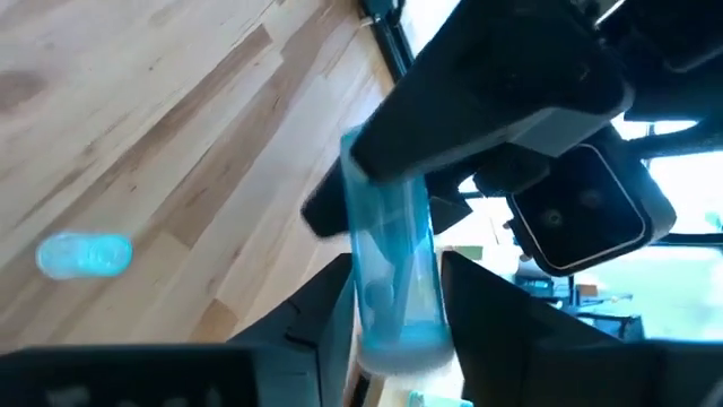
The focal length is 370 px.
> Exercise: find the lateral displacement from the fingertips to the blue-teal bottle near 73,254. Measure in cm.
16.9 left
